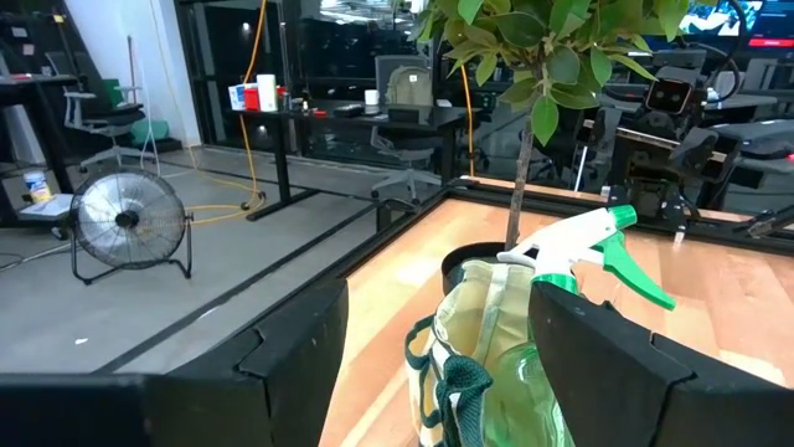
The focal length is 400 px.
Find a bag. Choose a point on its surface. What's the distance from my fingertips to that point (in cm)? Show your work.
Where the fingertips would meet: pixel (438, 297), depth ≈ 11.0 cm
Bag: pixel (410, 92), depth ≈ 323.0 cm
Forward = object depth − fingertip depth = 323.0 − 11.0 = 312.0 cm
Right of the fingertips ≈ 6.4 cm
Down from the fingertips ≈ -110.6 cm
Total distance = √(forward² + right² + down²) = √(312.0² + 6.4² + (-110.6)²) = 331.1 cm
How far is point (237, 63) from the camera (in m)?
4.35
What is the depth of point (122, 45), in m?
4.06
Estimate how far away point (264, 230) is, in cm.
281.4
